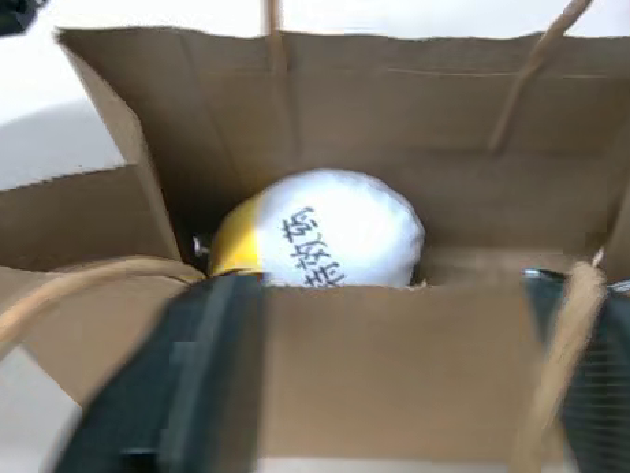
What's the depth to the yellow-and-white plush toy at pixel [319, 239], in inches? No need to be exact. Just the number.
8
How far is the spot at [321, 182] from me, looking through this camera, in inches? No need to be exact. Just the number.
9
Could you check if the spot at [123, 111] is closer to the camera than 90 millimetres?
No.
